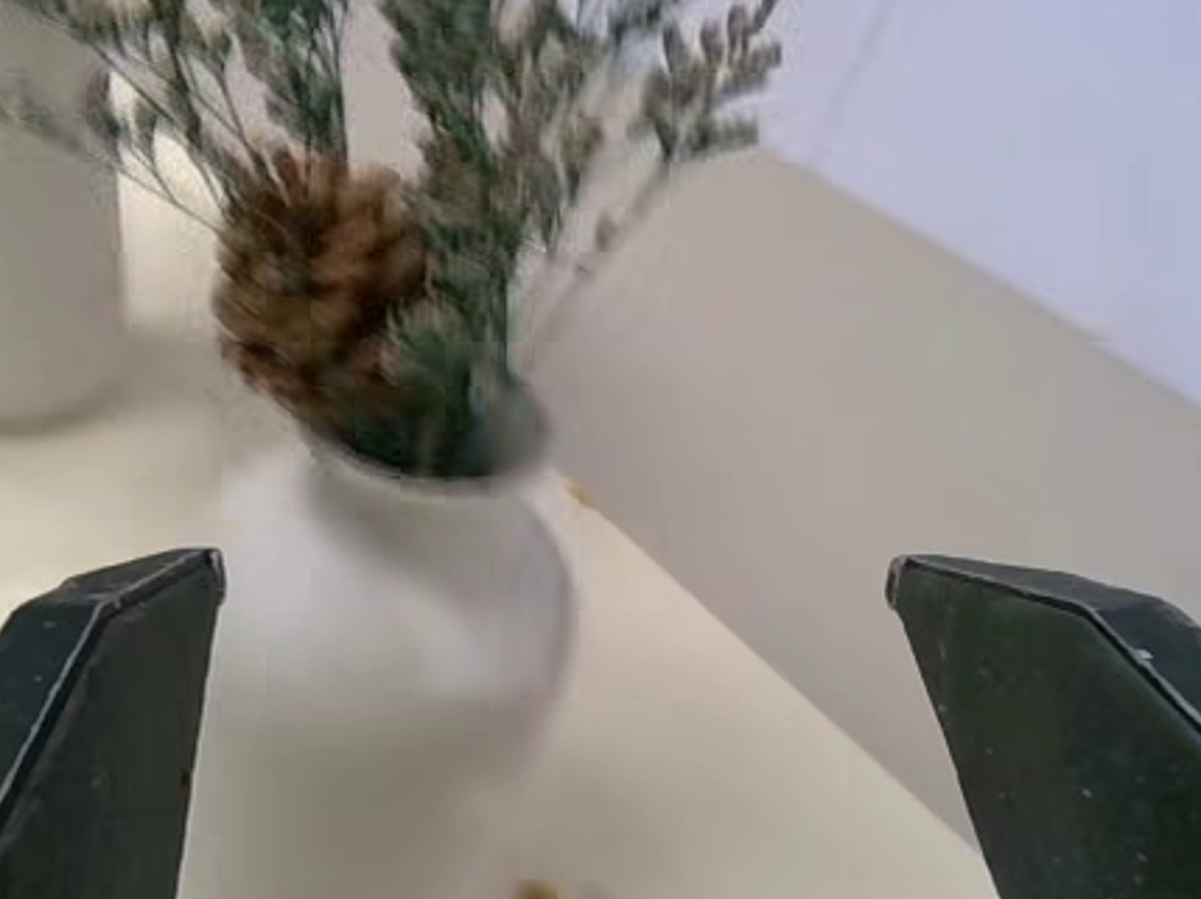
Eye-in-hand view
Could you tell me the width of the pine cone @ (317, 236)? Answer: 0.03m
